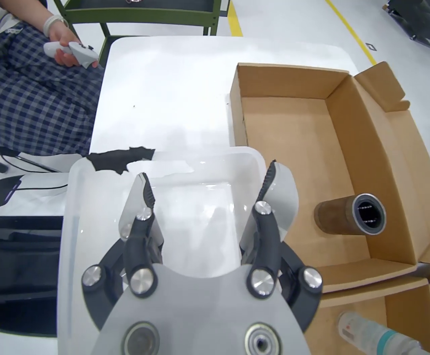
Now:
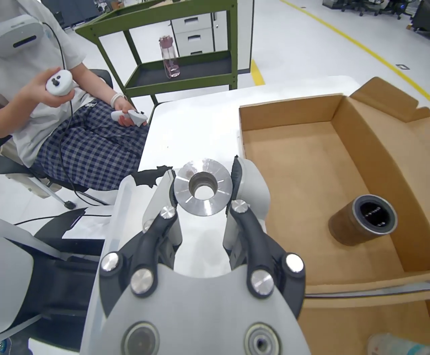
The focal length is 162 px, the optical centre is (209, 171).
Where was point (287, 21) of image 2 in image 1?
out of view
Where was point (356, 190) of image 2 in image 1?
[341, 180]
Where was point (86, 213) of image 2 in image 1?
[22, 184]
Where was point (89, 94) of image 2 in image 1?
[11, 15]
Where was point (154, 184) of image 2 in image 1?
[125, 170]
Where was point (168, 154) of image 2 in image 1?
[134, 116]
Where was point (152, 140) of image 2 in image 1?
[109, 92]
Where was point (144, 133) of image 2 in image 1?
[95, 79]
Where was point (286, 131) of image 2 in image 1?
[281, 105]
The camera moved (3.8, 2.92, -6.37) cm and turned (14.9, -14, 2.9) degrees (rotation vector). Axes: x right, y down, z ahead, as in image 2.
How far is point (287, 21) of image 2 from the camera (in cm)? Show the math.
Match in image 1: out of view, so can't triangulate
Depth by eye ≈ 249.8 cm
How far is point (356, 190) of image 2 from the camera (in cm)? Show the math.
Match in image 1: (341, 180)
Lens distortion: too large to triangulate
Depth by eye ≈ 26.0 cm
